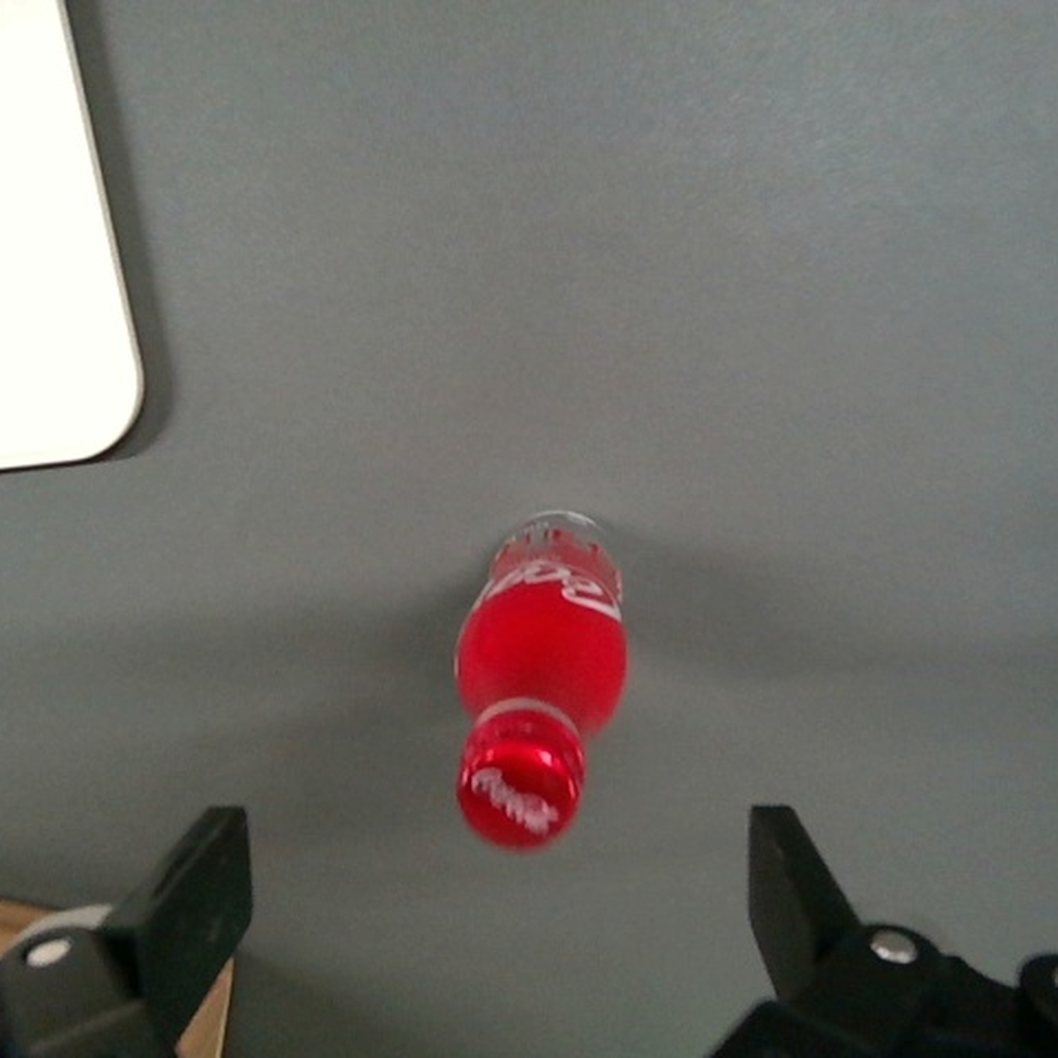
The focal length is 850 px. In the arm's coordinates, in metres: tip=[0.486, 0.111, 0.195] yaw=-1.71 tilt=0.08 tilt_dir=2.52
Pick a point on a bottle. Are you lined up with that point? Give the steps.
Bottle: pixel (541, 655)
Spot straight below the gripper: (494, 798)
Gap right in the picture ≈ 0.008 m
Gap up in the picture ≈ 0.010 m
Picture right, in the arm's axes = (cos(yaw), sin(yaw)) = (cos(-1.71), sin(-1.71)) = (-0.139, -0.990)
Picture up, in the arm's axes = (-sin(yaw), cos(yaw)) = (0.990, -0.139)
Move = gap right × picture right + gap up × picture up = 0.008 × (-0.139, -0.990) + 0.010 × (0.990, -0.139) = (0.009, -0.009) m
New position = tip + move = (0.486, 0.111) + (0.009, -0.009) = (0.495, 0.102) m
Distance to move = √(0.009² + (-0.009)²) = 0.013 m
Lined up (within 0.02 m)? 0.013 < 0.02, so yes
